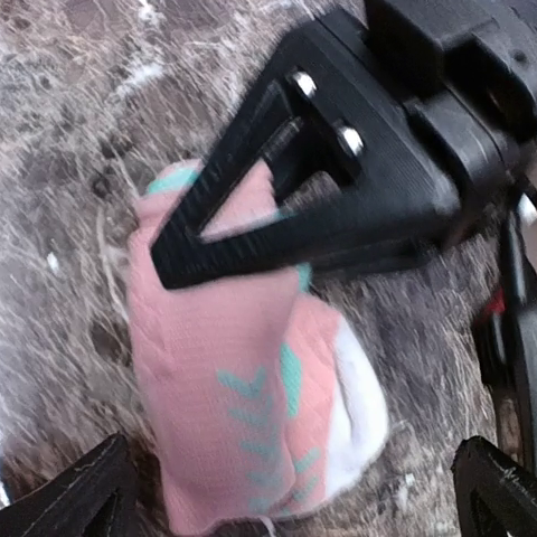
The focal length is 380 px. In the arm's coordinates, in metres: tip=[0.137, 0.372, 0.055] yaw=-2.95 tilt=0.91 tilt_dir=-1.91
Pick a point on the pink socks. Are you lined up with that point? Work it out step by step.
Pink socks: at (231, 403)
Spot straight below the gripper: (232, 442)
Gap right in the image ≈ -0.019 m
Gap up in the image ≈ 0.017 m
Image right, in the arm's axes = (cos(yaw), sin(yaw)) = (cos(-2.95), sin(-2.95)) = (-0.982, -0.190)
Image up, in the arm's axes = (-sin(yaw), cos(yaw)) = (0.190, -0.982)
Move = gap right × image right + gap up × image up = -0.019 × (-0.982, -0.190) + 0.017 × (0.190, -0.982) = (0.022, -0.013) m
New position = tip + move = (0.137, 0.372) + (0.022, -0.013) = (0.159, 0.359) m
Distance to move = √(0.022² + (-0.013)²) = 0.026 m
Lined up (within 0.02 m)? 0.026 ≥ 0.02, so no
